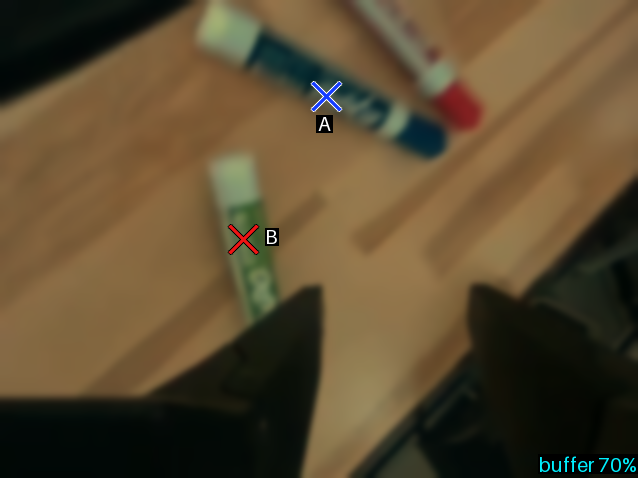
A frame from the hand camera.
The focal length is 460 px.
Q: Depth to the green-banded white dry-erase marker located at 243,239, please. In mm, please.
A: Around 183 mm
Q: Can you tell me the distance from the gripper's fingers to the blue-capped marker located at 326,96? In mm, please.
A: Around 110 mm
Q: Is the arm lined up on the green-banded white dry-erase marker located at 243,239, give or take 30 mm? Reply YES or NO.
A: NO
